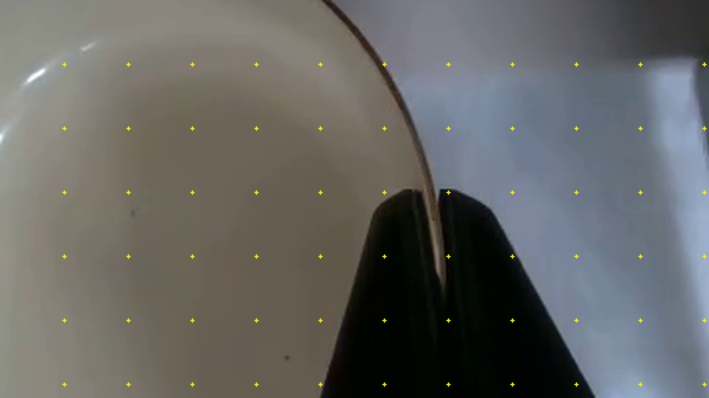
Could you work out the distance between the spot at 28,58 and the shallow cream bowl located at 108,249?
2.0 inches
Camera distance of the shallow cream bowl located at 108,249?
6.6 inches
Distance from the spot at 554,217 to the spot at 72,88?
20.7 inches
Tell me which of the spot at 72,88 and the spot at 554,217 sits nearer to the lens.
the spot at 72,88
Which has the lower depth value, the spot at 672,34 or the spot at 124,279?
the spot at 124,279
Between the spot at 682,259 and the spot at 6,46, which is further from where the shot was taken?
the spot at 682,259
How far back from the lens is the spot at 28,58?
6.5 inches
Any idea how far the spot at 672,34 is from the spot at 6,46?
18.2 inches
